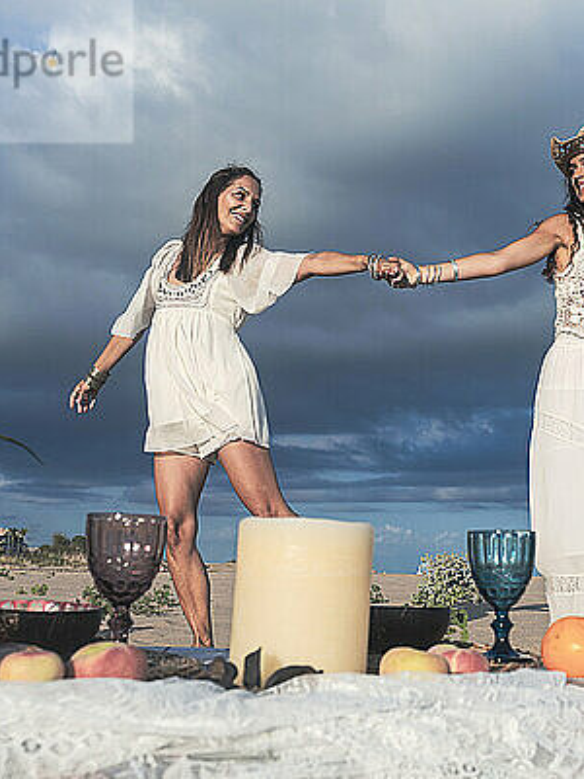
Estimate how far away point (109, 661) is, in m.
1.44
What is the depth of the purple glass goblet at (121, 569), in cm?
184.0
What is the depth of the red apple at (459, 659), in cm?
168.7
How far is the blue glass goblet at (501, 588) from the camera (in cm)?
209.4
